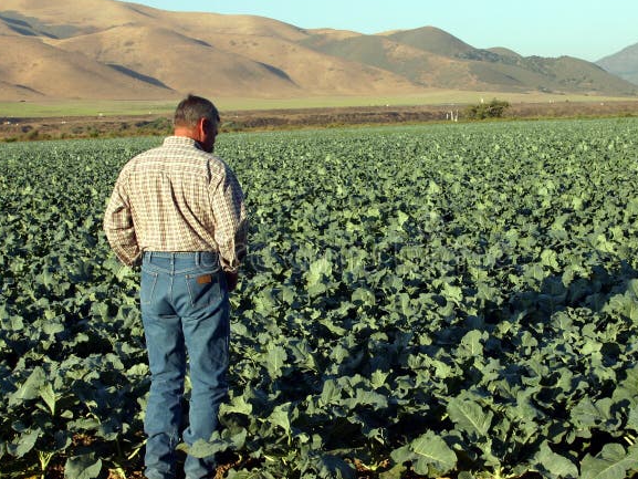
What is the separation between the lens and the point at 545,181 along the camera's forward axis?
51.5 ft

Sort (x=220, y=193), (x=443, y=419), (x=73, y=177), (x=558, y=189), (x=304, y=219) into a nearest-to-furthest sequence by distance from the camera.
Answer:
1. (x=220, y=193)
2. (x=443, y=419)
3. (x=304, y=219)
4. (x=558, y=189)
5. (x=73, y=177)

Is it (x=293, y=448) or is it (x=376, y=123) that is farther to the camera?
(x=376, y=123)

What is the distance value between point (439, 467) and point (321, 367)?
139cm

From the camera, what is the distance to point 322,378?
537cm

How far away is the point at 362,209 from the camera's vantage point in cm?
1347

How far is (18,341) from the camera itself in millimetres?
6536

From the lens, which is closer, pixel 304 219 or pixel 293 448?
pixel 293 448

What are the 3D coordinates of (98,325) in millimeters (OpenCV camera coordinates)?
(-1836, 721, 6908)

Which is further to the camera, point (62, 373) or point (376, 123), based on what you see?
point (376, 123)

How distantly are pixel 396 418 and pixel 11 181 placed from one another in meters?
19.8

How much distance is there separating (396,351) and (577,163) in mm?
15856

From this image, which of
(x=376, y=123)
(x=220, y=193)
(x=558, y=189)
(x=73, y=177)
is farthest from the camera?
(x=376, y=123)

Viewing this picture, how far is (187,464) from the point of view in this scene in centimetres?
459

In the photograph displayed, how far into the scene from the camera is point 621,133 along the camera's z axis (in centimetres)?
3205

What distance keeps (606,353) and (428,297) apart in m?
1.54

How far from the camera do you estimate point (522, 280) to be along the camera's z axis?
7.56 meters

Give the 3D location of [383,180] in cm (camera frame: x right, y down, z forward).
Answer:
(148, -135, 1869)

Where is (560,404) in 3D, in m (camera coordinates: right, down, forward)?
(1.50, 1.03, 5.00)

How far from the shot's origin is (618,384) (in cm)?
506

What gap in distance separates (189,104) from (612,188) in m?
12.1

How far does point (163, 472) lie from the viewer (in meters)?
4.57

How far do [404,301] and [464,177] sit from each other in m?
12.1
